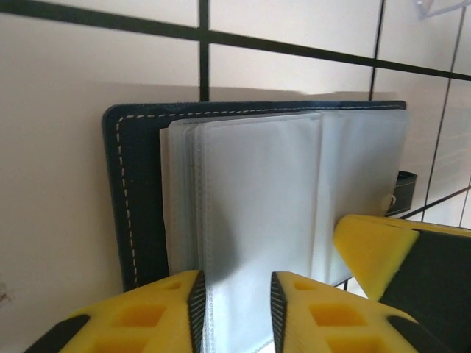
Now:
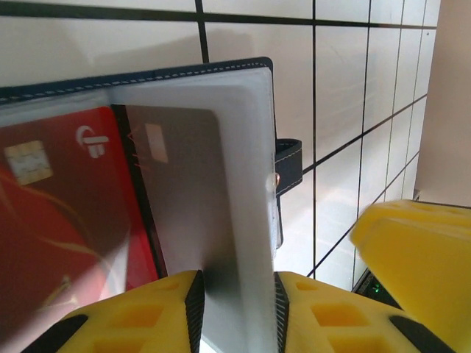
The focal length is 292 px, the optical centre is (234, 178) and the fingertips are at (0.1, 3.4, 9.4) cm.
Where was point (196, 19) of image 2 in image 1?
[372, 64]
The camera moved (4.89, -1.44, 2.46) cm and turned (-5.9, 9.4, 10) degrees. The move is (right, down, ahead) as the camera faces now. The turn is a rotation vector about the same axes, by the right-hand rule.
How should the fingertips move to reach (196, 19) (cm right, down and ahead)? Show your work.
Match in image 1: (372, 64)
Lens distortion: small
Corrected for the turn = (372, 64) rotated by (5.9, -9.4, -10) degrees = (299, 17)
Parallax in x = 299 - 196 = 103 px
Pixels from centre = 299 - 234 = 65 px
Depth = (focal length × move right - pixels from centre × move ahead) / parallax = (292 × 4.89 - 65 × 2.46) / 103 = (1427.88 - 159.9) / 103 = 1267.98 / 103 = 12.3 cm
Right of the camera = (x - centre x) × depth / focal length = (196 - 234) × 12.3 / 292 = -1.6 cm
Down from the camera = (y - centre y) × depth / focal length = (19 - 178) × 12.3 / 292 = -6.7 cm
From the fingertips = (right, down, depth) - fingertips = (-1.6, -6.7, 12.3) - (0.1, 3.4, 9.4) = (-1.7, -10.1, 2.9) cm
Would closing now pinch that exact spot? no
